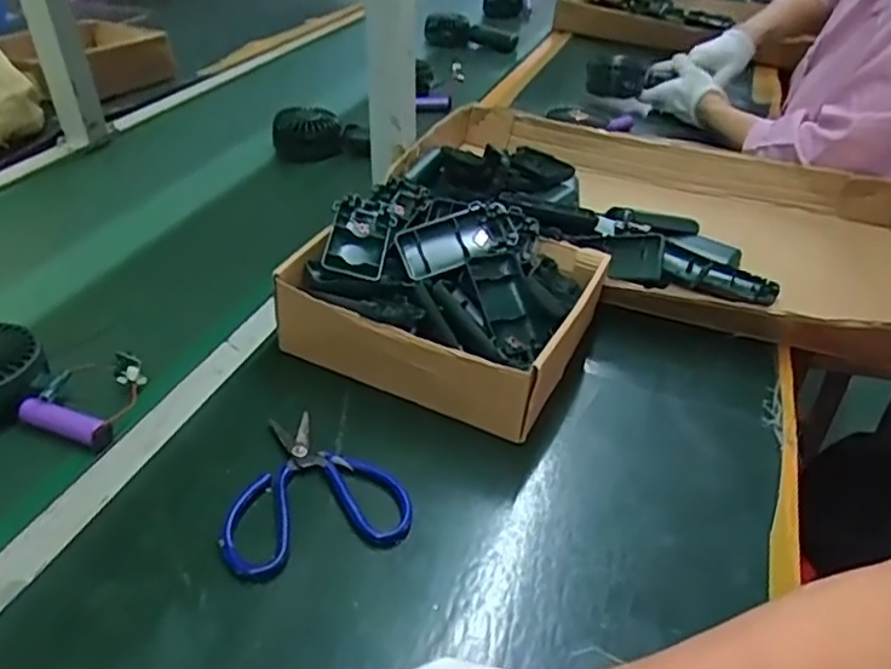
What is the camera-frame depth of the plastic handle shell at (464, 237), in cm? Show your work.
Edges: (400, 259), (511, 218)
True size across the line of sight ~ 9.6 cm
Size in the image = sqrt((511 - 400)**2 + (259 - 218)**2) = 118 px
Focal length ~ 720 px
Depth = focal length * true size / size in the image = 720 * 9.6 / 118 = 58.6 cm
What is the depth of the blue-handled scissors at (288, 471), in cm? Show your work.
Edges: (223, 522), (412, 522)
True size across the line of sight ~ 12.1 cm
Size in the image = 412 - 223 = 189 px
Depth = focal length * true size / size in the image = 720 * 12.1 / 189 = 46.1 cm
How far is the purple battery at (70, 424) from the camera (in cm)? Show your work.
Edges: (20, 404), (111, 440)
True size across the line of sight ~ 6.8 cm
Size in the image = sqrt((111 - 20)**2 + (440 - 404)**2) = 98 px
Depth = focal length * true size / size in the image = 720 * 6.8 / 98 = 50.0 cm
